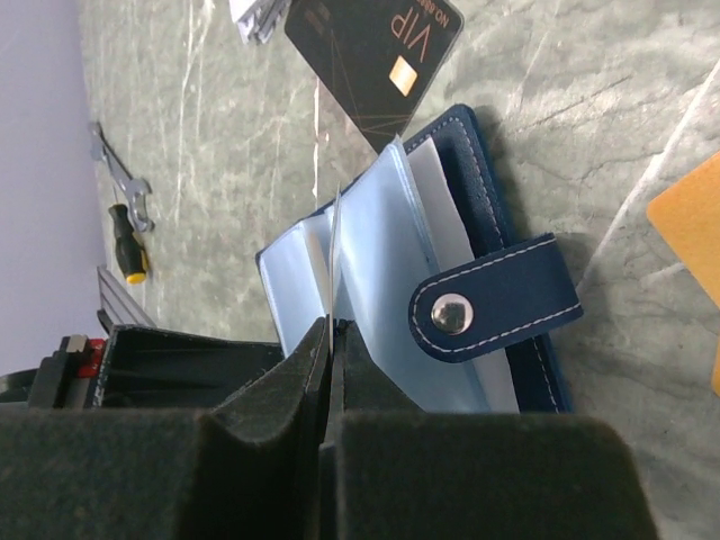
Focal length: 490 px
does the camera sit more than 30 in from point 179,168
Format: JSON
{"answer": false}

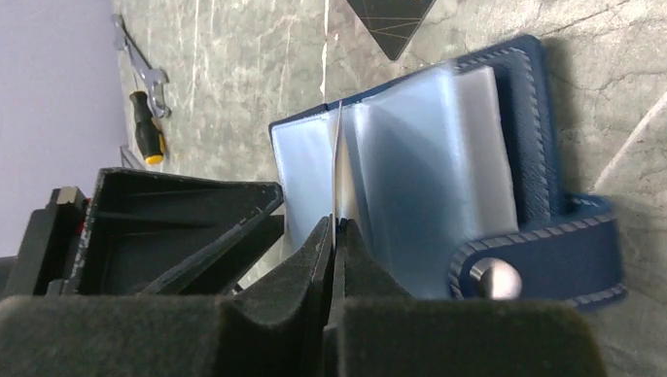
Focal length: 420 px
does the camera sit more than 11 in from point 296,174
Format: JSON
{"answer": false}

